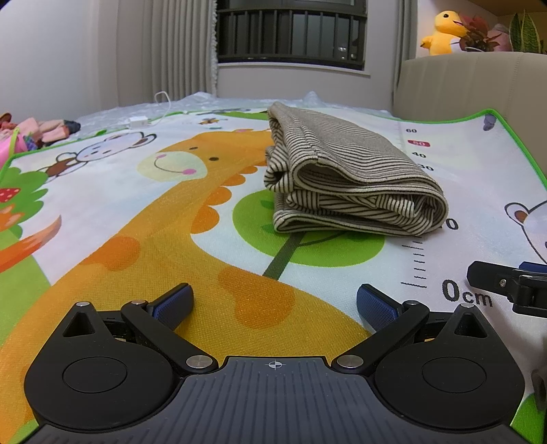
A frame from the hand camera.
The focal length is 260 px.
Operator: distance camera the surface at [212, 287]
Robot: roughly 15.4 centimeters
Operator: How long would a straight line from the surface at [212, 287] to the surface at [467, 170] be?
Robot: roughly 49.1 centimeters
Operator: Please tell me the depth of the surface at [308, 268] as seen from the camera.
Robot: roughly 17.4 centimeters
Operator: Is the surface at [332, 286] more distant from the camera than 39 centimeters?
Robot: no
